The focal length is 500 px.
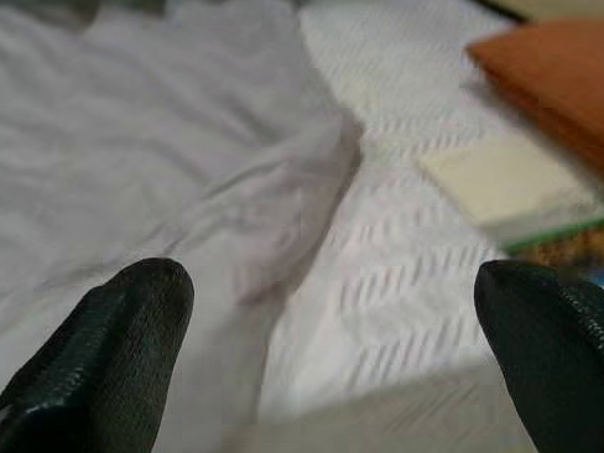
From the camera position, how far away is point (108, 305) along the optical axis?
0.249ft

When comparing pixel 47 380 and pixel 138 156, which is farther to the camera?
pixel 138 156

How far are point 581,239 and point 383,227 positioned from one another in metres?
0.203

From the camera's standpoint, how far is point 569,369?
2.80 inches

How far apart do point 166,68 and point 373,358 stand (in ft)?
1.973

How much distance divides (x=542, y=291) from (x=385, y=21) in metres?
1.034

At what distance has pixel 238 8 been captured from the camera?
0.991 m

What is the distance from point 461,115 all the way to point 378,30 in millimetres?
351

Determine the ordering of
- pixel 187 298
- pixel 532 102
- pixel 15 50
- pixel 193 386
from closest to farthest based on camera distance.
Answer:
1. pixel 187 298
2. pixel 193 386
3. pixel 532 102
4. pixel 15 50

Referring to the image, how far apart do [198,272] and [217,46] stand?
1.915ft

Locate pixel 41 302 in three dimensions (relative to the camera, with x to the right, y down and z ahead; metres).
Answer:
(-0.206, 0.060, 0.392)

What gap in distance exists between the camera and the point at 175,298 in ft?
0.312

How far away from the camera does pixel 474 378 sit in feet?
1.422

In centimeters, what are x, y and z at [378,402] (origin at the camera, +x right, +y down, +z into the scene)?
(6.4, 14.8, 41.5)

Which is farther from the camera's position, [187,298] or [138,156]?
[138,156]

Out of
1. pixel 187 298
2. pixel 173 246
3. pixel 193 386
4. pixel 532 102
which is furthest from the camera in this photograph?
pixel 532 102

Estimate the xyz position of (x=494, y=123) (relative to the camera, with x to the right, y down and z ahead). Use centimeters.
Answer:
(26.8, -14.4, 70.3)

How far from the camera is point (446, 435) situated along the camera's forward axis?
1.535ft

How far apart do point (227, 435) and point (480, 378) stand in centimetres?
22.6

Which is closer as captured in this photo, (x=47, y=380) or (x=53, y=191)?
(x=47, y=380)

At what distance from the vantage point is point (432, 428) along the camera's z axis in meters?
0.455

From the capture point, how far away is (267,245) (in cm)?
42.8

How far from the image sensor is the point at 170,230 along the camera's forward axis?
45.9cm
